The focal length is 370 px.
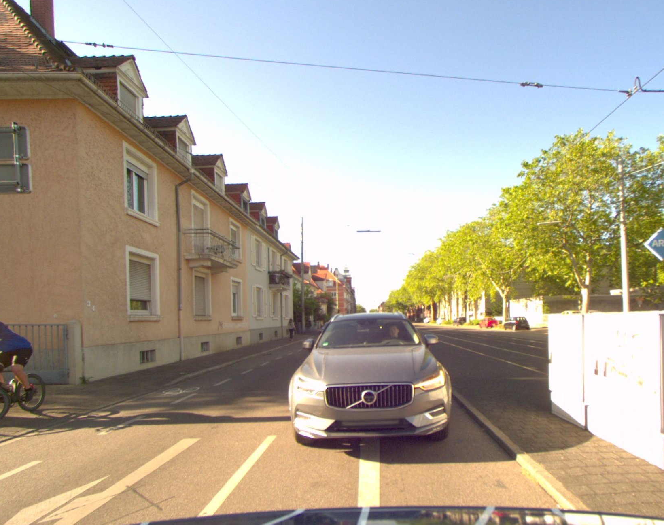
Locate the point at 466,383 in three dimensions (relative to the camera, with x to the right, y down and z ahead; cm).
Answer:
(312, 277, 793)

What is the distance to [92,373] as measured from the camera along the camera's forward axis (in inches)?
388

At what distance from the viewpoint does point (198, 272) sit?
16.5 metres

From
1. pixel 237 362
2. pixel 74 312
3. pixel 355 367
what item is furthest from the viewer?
pixel 237 362

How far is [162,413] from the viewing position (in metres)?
7.13

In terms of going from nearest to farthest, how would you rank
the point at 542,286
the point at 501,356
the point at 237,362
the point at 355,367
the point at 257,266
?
the point at 355,367, the point at 501,356, the point at 237,362, the point at 257,266, the point at 542,286

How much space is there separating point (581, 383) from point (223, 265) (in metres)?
14.8

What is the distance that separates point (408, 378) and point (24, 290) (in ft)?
34.5

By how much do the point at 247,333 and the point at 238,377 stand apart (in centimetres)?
1072

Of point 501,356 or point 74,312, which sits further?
point 501,356

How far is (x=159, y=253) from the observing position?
536 inches

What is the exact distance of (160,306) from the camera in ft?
43.8

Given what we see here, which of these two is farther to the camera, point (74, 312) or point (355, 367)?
point (74, 312)

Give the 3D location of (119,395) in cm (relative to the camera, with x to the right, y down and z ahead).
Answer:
(-502, 321, 891)

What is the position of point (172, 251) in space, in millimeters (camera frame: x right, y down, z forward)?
(-5803, -283, 14432)

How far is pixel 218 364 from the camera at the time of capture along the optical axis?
14.1 meters

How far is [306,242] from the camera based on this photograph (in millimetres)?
39065

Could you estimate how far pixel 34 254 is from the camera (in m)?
10.1

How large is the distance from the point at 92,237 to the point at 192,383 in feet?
15.3

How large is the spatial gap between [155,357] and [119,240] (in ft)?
12.9

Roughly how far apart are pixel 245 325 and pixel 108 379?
36.9 feet

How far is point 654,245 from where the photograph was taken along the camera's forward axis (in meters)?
22.2

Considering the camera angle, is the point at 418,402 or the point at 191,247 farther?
the point at 191,247
